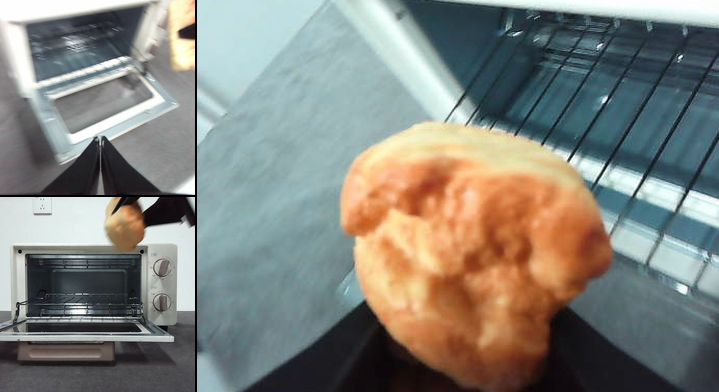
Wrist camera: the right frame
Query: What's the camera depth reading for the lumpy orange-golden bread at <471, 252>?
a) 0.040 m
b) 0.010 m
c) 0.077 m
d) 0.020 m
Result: c
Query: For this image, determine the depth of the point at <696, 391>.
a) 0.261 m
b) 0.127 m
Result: a
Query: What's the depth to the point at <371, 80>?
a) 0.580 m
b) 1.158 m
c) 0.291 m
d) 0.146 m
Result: a
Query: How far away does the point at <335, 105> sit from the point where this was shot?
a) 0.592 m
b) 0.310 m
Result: a
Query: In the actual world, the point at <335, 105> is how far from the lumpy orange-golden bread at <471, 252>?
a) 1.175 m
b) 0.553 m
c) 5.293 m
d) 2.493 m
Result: b
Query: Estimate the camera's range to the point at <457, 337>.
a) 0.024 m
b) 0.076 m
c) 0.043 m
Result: b
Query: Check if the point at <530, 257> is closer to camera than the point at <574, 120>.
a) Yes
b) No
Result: a
